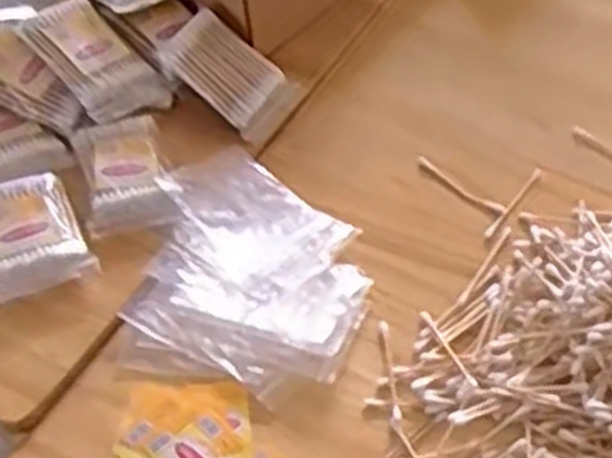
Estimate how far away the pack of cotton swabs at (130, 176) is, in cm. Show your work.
Edges: (112, 123), (134, 229)
Actual size ≈ 7.1 cm
Size in pixels = √((134 − 112)² + (229 − 123)²) = 108 px
Focal length ≈ 990 px
Distance from the camera = focal length × actual size / size in pixels = 990 × 7.1 / 108 = 65.1 cm
